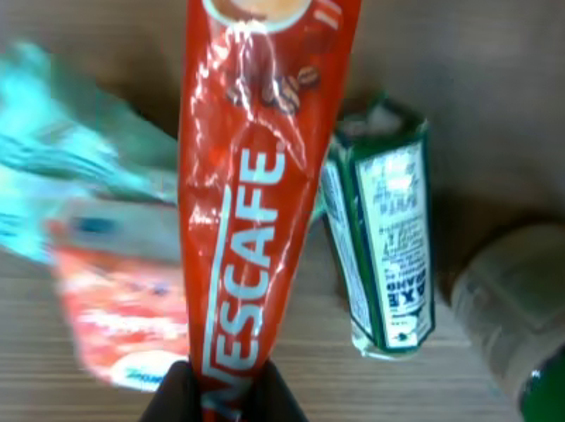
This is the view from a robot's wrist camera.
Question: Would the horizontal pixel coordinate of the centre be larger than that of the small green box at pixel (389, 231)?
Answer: no

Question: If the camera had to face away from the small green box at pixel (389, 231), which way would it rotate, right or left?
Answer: left

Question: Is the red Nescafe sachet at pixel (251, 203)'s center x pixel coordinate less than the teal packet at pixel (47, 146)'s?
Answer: no

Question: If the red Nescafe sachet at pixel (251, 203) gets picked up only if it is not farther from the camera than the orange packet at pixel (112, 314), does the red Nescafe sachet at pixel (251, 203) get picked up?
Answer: yes

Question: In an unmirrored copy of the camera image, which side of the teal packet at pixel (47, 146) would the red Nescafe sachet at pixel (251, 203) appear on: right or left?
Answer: right

